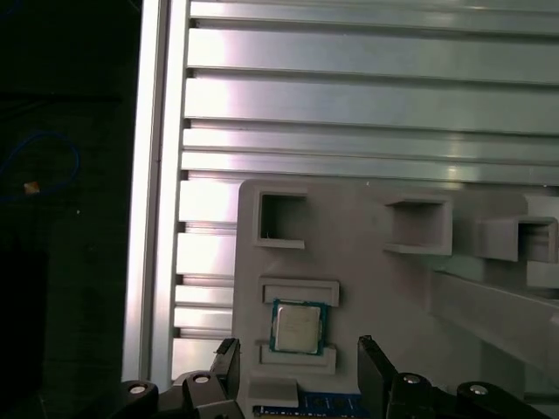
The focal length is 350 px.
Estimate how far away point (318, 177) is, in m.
0.26
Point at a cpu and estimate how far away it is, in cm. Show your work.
Position in the image: (298, 327)
Edges: (271, 324), (326, 329)
Size in the image = sqrt((326 - 271)**2 + (329 - 324)**2) = 55 px
Real size ~ 3.9 cm
Depth = focal length * real size / size in the image = 350 * 3.9 / 55 = 24.8 cm
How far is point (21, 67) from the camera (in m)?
1.13
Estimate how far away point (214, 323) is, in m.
0.26
